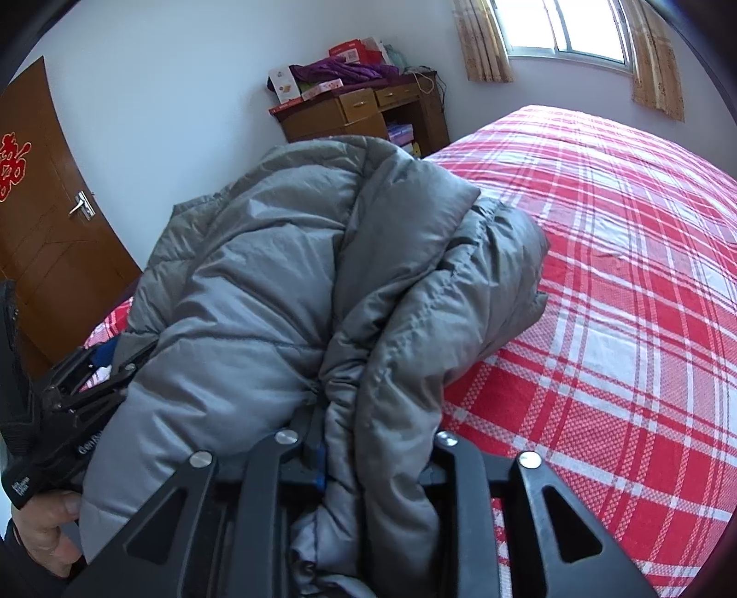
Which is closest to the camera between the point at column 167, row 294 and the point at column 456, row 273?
The point at column 456, row 273

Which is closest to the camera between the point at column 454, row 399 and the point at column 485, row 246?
The point at column 485, row 246

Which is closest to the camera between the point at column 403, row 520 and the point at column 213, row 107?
The point at column 403, row 520

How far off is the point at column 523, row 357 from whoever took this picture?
0.157m

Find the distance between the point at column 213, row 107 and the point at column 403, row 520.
1.793m

